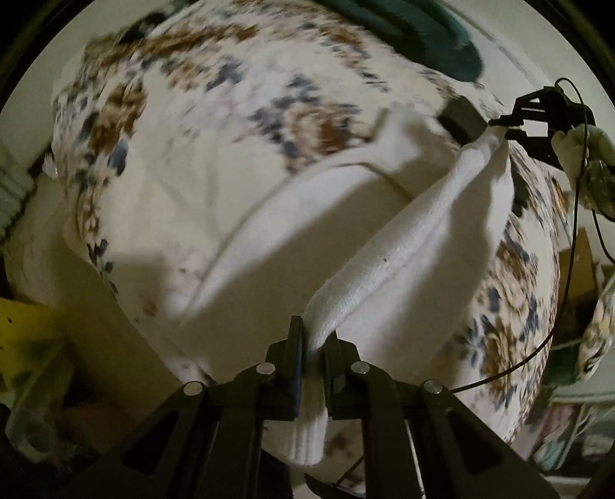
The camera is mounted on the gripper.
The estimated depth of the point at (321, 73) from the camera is 29.3 centimeters.
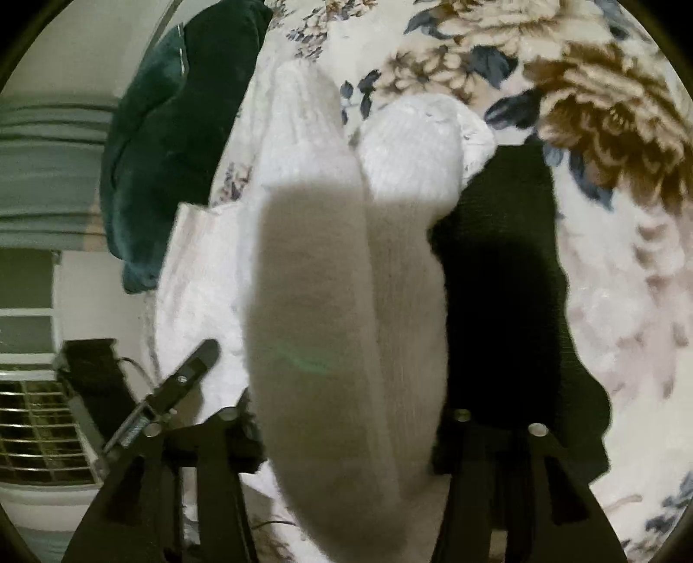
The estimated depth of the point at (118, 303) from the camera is 92.3 centimeters.
